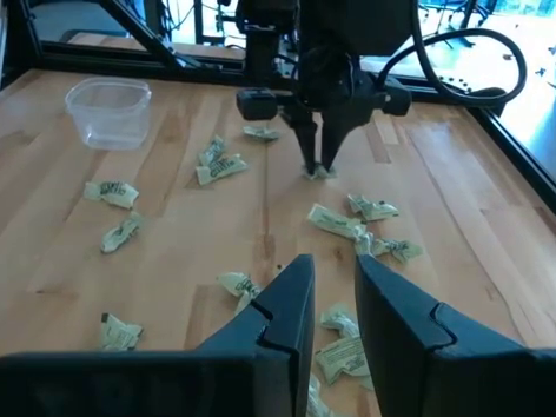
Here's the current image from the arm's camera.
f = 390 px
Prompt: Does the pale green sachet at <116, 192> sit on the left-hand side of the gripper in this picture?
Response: yes

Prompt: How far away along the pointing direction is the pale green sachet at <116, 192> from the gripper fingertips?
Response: approximately 10.5 inches

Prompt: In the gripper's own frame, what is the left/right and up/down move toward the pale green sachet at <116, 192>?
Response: left by 7.9 inches and down by 2.4 inches

